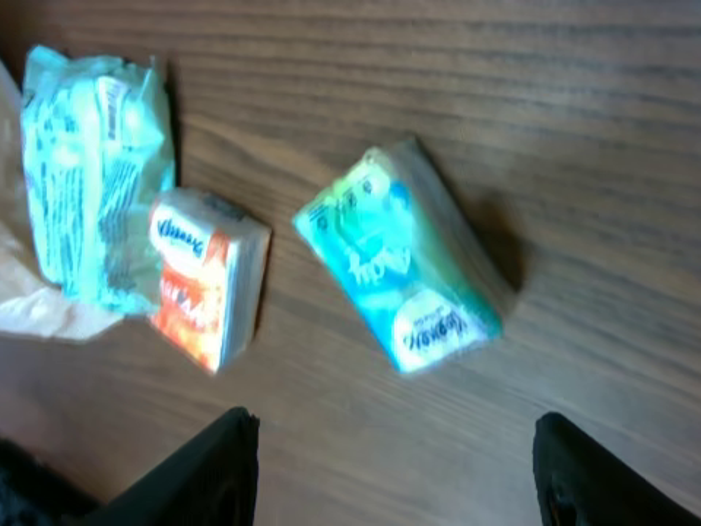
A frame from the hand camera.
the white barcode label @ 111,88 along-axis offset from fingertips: 14 centimetres.
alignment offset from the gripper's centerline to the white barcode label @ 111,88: 13 centimetres to the left / 5 centimetres up.
